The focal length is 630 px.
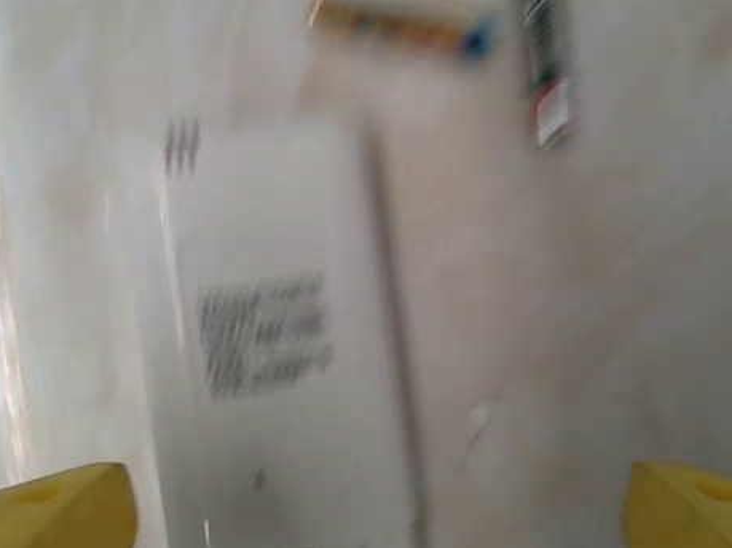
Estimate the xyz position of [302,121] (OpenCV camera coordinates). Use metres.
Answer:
(-0.015, -0.036, 0.148)

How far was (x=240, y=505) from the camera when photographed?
133mm

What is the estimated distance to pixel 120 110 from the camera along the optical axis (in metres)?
0.142

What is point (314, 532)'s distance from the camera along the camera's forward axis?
0.135 meters

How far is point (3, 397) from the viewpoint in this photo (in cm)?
14.0

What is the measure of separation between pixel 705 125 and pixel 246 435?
14.2 centimetres

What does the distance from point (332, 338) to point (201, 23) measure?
79mm

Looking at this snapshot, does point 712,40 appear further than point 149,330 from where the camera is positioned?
Yes

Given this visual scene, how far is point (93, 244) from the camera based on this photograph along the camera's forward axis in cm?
14.2

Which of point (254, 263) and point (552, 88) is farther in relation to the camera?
point (552, 88)

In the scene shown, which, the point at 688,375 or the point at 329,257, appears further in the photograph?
the point at 688,375

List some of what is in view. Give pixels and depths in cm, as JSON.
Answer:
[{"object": "remote control", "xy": [289, 379], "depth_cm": 13.3}]

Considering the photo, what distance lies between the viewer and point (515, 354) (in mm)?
159

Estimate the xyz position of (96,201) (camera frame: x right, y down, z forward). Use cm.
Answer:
(-6.1, -1.6, 14.2)

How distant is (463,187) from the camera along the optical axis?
0.155 meters

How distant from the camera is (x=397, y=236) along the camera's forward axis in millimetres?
153

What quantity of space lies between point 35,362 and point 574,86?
0.146 metres

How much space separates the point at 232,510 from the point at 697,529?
91mm
